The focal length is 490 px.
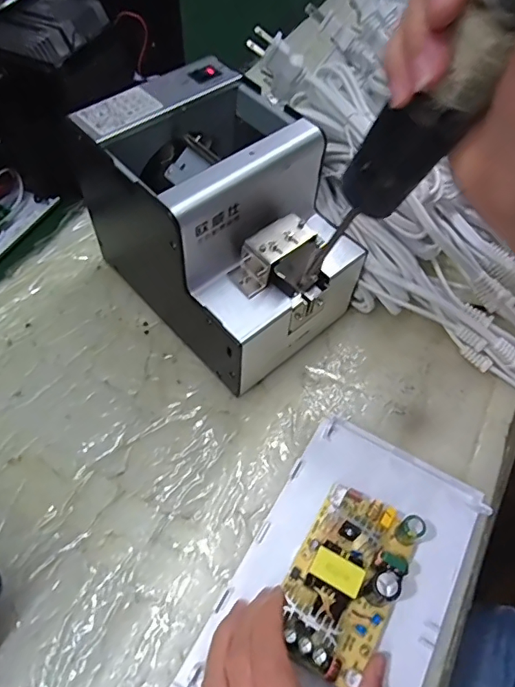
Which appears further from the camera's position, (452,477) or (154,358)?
(154,358)

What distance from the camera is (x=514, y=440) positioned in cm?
37.2

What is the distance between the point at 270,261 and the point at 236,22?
48.02 inches

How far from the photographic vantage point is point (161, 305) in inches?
16.14

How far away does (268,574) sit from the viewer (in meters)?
0.302

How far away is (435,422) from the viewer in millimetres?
372

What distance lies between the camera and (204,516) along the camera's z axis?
326 mm

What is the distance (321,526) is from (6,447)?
0.729 ft

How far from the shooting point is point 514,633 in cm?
46.4

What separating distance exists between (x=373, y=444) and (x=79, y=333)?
244 millimetres

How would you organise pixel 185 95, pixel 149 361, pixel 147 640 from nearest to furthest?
pixel 147 640
pixel 185 95
pixel 149 361

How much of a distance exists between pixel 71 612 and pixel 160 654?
5.9cm

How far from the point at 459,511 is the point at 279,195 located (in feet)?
0.811

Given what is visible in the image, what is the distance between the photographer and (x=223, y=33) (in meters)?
1.285

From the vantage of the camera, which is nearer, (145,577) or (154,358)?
(145,577)

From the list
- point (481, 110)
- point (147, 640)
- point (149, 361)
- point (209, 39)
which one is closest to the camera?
point (481, 110)

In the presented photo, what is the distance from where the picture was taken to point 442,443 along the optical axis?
1.193 ft

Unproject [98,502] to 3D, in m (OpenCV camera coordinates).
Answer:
(-0.106, 0.106, 0.329)

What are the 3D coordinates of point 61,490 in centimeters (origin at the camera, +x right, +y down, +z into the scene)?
(-13.2, 9.8, 33.1)

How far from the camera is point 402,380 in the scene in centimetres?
38.9

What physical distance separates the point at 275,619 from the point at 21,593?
0.520ft

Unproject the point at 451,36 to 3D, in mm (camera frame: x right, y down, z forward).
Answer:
(67, -107, 172)

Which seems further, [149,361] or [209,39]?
[209,39]
